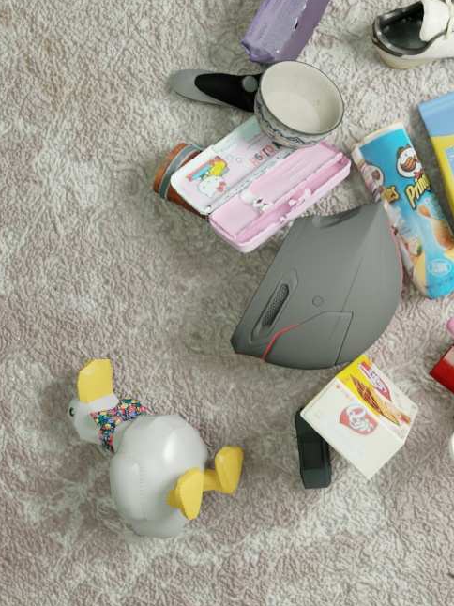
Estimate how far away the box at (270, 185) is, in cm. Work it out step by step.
Edges: (215, 231), (330, 143)
Actual size ≈ 18.8 cm
Size in the image = √((330 - 215)² + (231 - 143)²) = 145 px
Focal length ≈ 860 px
Depth = focal length × actual size / size in the image = 860 × 18.8 / 145 = 111.5 cm
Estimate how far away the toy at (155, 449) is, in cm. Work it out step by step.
Edges: (76, 381), (236, 488)
Actual size ≈ 26.2 cm
Size in the image = √((236 - 76)² + (488 - 381)²) = 192 px
Depth = focal length × actual size / size in the image = 860 × 26.2 / 192 = 117.4 cm
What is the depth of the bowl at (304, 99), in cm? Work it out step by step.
Edges: (254, 104), (344, 104)
Actual size ≈ 11.6 cm
Size in the image = 344 - 254 = 90 px
Depth = focal length × actual size / size in the image = 860 × 11.6 / 90 = 110.8 cm
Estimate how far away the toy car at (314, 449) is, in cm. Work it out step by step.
Edges: (299, 409), (309, 489)
Actual size ≈ 11.0 cm
Size in the image = √((309 - 299)² + (489 - 409)²) = 81 px
Depth = focal length × actual size / size in the image = 860 × 11.0 / 81 = 116.8 cm
